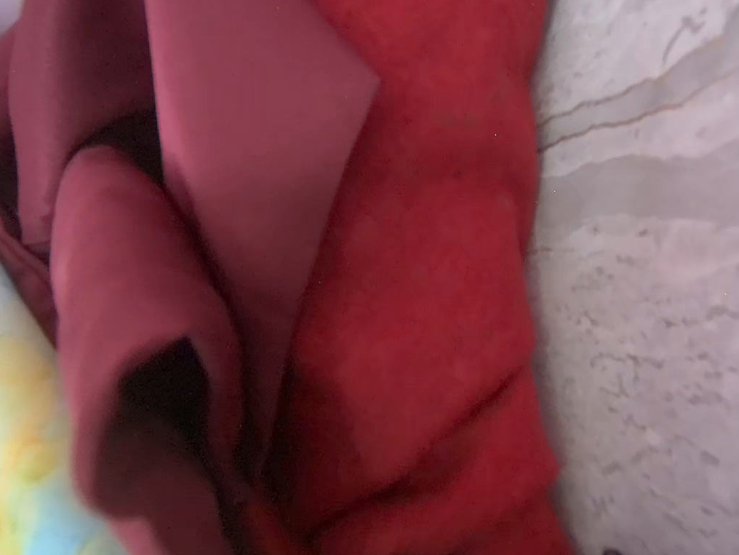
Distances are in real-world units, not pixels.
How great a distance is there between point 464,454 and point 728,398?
0.156ft

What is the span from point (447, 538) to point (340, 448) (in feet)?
0.08

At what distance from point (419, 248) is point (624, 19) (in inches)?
2.25

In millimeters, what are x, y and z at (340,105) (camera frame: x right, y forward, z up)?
(-3, 83, 25)

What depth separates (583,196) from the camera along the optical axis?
95 millimetres

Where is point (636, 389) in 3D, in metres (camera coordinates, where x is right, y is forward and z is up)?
(0.050, 0.082, -0.020)

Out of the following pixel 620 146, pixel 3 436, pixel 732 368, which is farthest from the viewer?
pixel 3 436

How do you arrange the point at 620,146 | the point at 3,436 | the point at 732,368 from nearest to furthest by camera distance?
1. the point at 732,368
2. the point at 620,146
3. the point at 3,436

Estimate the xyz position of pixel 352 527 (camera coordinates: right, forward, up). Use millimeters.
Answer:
(-2, 96, -45)

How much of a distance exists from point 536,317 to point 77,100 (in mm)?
113

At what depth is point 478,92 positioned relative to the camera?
0.303ft

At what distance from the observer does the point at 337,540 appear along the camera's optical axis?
0.10 metres

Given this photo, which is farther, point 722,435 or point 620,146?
point 620,146

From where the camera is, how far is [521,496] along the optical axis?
8.8 centimetres

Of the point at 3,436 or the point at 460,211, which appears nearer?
the point at 460,211

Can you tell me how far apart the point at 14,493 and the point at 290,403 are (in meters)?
0.06

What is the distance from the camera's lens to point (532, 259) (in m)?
0.11

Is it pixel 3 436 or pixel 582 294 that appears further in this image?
pixel 3 436

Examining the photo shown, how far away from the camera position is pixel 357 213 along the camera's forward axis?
3.56 inches

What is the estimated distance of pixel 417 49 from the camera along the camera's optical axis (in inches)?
3.56

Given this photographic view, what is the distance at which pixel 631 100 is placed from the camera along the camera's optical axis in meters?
0.09

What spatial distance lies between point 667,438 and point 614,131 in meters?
0.06

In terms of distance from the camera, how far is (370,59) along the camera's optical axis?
90 millimetres
